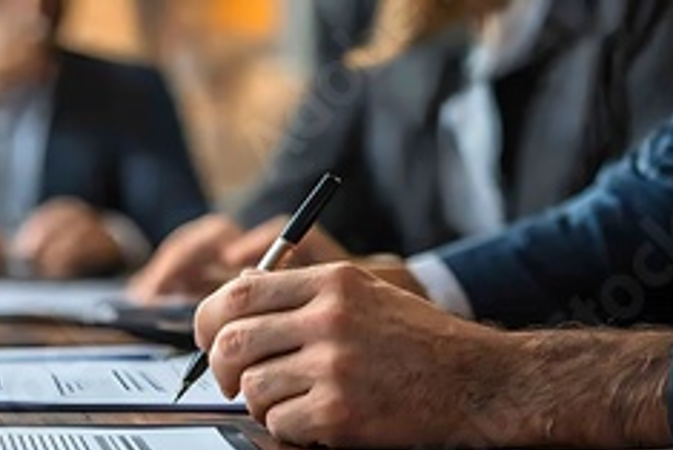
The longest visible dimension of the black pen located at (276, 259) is 13 centimeters.
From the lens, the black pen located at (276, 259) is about 112 centimeters away.
